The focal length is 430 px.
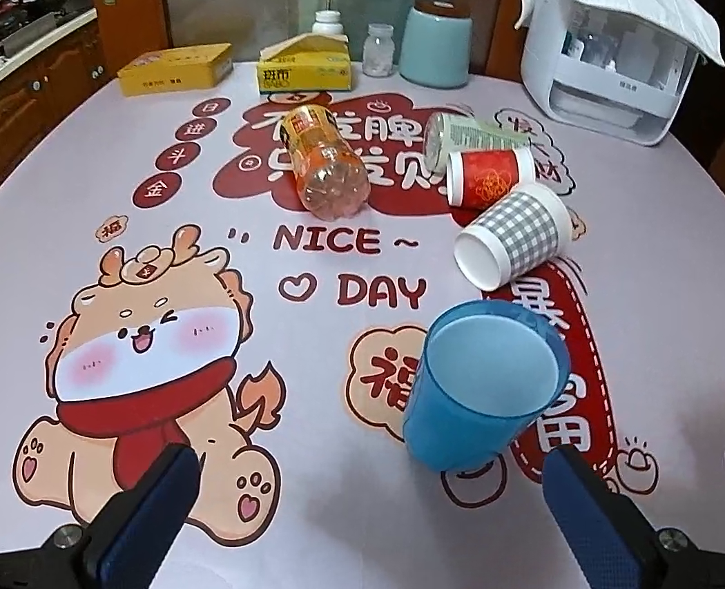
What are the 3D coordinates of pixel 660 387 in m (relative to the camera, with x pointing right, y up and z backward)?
(0.252, -0.073, -0.288)

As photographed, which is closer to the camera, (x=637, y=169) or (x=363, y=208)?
(x=363, y=208)

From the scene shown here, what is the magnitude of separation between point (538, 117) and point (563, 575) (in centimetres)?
60.7

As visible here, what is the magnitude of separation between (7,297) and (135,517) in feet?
1.266

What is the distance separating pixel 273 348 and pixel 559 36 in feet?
1.829

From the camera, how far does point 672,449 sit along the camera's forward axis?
252 mm

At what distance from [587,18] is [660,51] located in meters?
0.141

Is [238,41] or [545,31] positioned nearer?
[545,31]

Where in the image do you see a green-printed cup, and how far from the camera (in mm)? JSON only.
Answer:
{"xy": [473, 131], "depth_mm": 399}

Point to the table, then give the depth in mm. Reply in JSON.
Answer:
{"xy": [24, 207], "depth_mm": 397}

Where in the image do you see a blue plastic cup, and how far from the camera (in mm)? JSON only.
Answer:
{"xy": [480, 387], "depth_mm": 177}

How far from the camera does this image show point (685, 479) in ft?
0.771

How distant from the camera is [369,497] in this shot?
23.1 centimetres

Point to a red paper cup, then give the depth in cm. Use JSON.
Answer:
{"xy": [490, 176], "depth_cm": 36.4}

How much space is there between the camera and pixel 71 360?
0.899 feet

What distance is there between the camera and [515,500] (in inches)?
9.09

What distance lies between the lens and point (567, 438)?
25.9cm

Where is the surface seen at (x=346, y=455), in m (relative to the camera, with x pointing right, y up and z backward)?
(-0.010, -0.098, -0.247)

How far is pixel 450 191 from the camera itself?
39.8cm

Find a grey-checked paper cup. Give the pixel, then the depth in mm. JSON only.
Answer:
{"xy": [514, 238], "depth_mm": 305}

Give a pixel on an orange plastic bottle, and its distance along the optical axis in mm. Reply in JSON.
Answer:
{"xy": [321, 155], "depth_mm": 347}

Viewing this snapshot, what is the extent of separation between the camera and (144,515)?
0.075m

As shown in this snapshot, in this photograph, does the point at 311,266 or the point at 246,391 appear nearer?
the point at 246,391
